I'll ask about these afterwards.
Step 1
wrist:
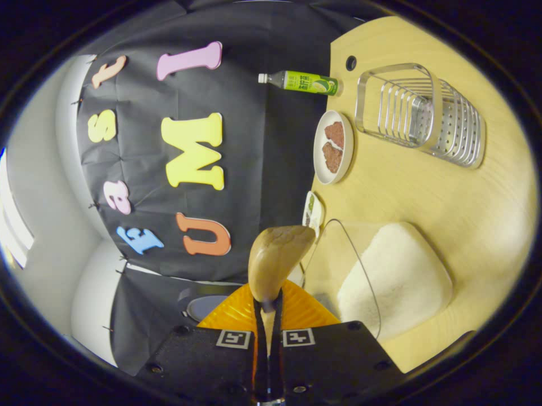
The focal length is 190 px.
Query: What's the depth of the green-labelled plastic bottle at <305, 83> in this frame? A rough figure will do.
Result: 34cm
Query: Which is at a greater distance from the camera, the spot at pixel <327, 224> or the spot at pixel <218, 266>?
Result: the spot at pixel <218, 266>
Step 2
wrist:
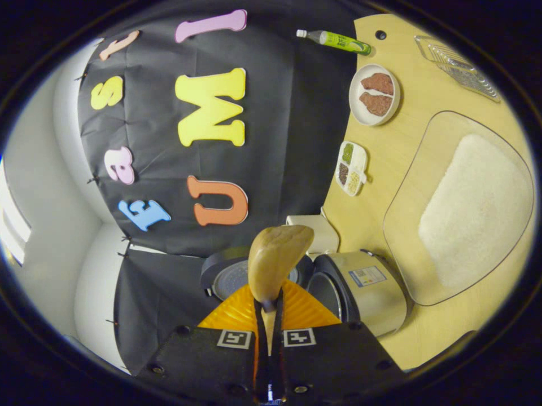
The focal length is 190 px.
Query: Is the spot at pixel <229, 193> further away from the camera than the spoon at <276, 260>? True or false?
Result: true
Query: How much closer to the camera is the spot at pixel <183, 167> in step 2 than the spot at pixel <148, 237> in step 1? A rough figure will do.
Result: 20cm
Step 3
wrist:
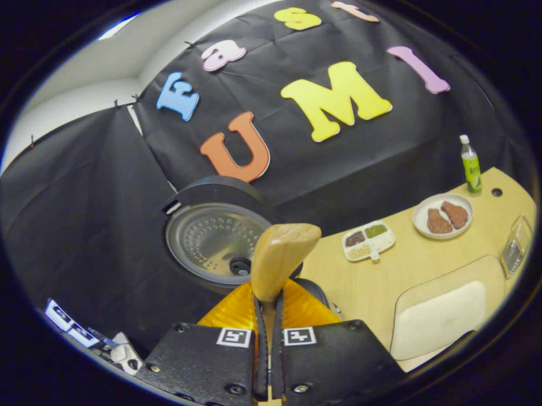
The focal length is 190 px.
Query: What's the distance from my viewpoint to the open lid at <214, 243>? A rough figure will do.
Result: 24cm
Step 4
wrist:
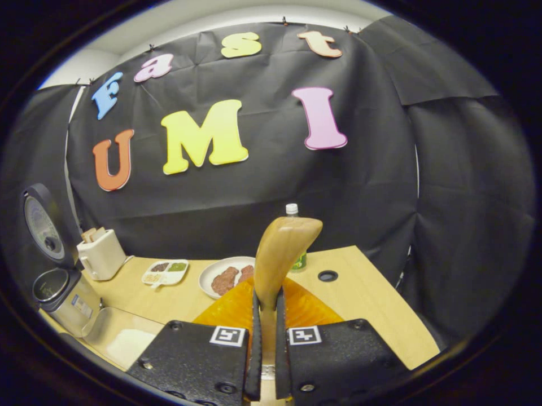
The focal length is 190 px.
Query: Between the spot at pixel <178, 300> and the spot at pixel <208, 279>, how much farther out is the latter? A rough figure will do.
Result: 8cm
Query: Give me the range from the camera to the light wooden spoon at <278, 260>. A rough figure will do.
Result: 9cm
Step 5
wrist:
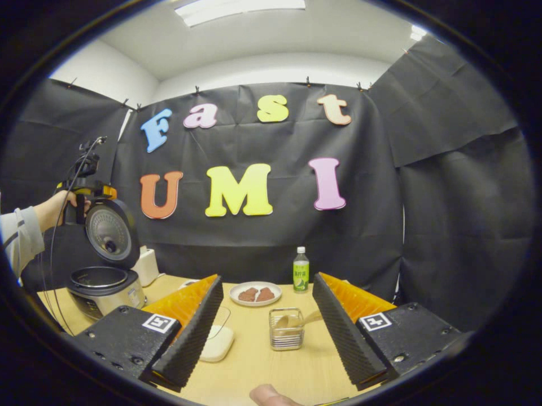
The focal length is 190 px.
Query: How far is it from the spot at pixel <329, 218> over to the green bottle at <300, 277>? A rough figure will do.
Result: 37cm
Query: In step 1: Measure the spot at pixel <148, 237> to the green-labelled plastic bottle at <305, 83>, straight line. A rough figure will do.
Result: 115cm
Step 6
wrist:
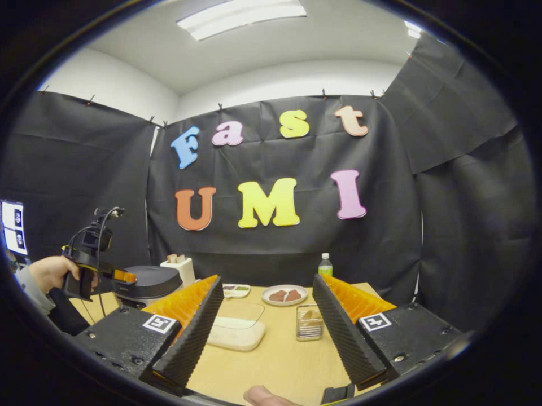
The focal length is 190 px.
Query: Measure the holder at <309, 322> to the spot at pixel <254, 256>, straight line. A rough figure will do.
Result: 64cm
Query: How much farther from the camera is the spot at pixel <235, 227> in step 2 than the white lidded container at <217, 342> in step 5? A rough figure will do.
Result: 63cm
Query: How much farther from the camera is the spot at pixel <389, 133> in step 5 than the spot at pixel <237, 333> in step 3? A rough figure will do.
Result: 77cm
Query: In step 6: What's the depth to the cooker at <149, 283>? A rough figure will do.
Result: 34cm
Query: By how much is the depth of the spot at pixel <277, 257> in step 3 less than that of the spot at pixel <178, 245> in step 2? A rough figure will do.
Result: 89cm
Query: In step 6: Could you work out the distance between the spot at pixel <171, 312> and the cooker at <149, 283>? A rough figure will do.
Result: 40cm
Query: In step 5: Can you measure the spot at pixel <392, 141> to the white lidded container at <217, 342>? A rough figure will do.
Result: 123cm
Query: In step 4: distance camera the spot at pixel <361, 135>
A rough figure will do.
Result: 60cm
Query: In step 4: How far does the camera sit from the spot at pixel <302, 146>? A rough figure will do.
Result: 60cm
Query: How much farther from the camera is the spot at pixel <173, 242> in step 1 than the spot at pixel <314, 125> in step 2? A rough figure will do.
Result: 31cm
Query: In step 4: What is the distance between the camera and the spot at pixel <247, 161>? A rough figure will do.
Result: 63cm
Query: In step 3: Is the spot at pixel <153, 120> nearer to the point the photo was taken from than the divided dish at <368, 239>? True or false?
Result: false
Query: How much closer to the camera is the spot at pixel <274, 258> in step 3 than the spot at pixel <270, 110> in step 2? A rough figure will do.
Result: 48cm
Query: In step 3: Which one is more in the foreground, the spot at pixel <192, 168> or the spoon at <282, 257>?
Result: the spoon at <282, 257>
